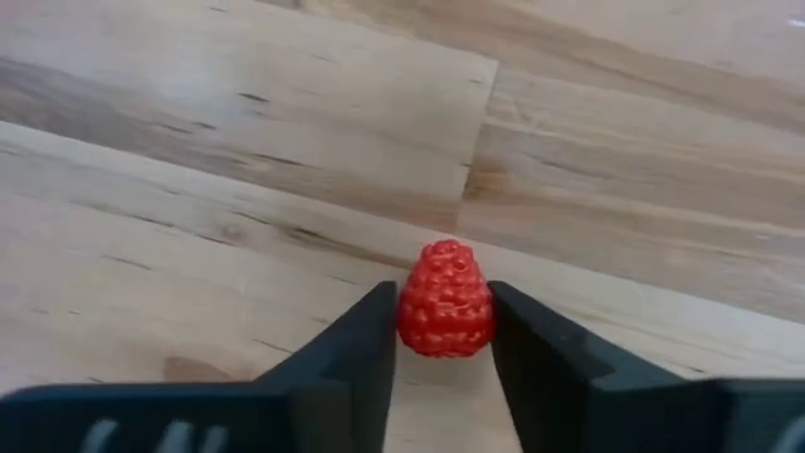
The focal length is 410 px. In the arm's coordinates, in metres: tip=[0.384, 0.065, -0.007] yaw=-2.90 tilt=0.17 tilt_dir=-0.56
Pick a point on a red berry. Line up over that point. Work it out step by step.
Red berry: at (443, 300)
Spot straight below the gripper: (449, 296)
Error right in the image ~ -0.001 m
Error up in the image ~ 0.008 m
Image right, in the arm's axes = (cos(yaw), sin(yaw)) = (cos(-2.90), sin(-2.90)) = (-0.971, -0.239)
Image up, in the arm's axes = (-sin(yaw), cos(yaw)) = (0.239, -0.971)
Move = error right * image right + error up * image up = -0.001 * (-0.971, -0.239) + 0.008 * (0.239, -0.971) = (0.003, -0.008) m
Target = tip + move = (0.384, 0.065) + (0.003, -0.008) = (0.387, 0.057) m
Distance to move = sqrt(0.003**2 + (-0.008)**2) = 0.009 m
Lined up before the move (within 0.02 m)? 0.009 < 0.02, so yes
